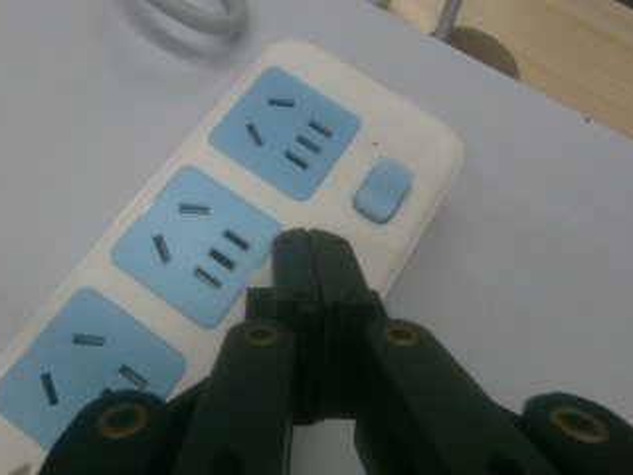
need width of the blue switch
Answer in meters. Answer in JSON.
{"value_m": 0.011}
